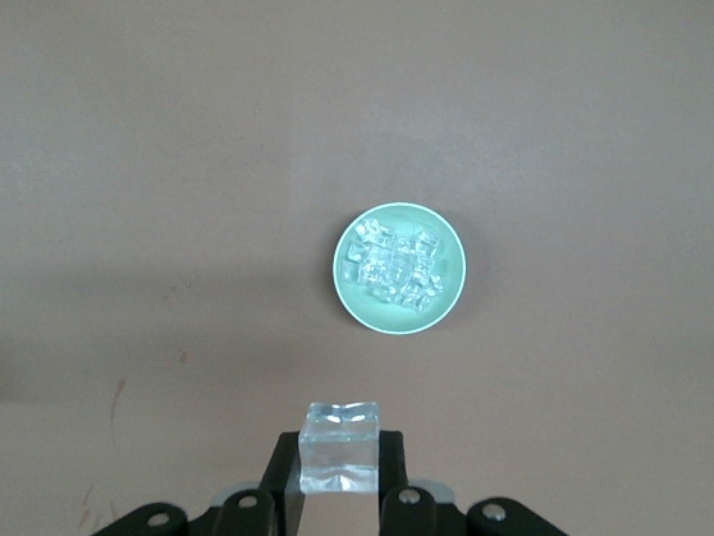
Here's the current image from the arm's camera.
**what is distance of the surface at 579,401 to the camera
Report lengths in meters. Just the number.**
0.574

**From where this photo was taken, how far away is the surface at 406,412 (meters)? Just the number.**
0.574

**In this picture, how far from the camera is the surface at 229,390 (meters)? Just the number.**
0.569

